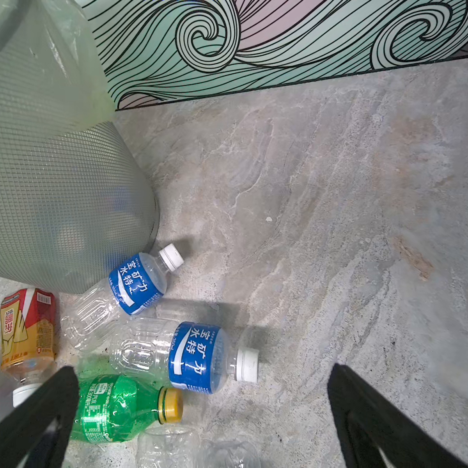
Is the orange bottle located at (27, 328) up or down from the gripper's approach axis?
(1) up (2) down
(2)
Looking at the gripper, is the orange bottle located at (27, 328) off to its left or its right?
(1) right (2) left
(2)
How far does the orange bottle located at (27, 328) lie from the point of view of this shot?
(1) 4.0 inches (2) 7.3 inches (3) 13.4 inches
(3)
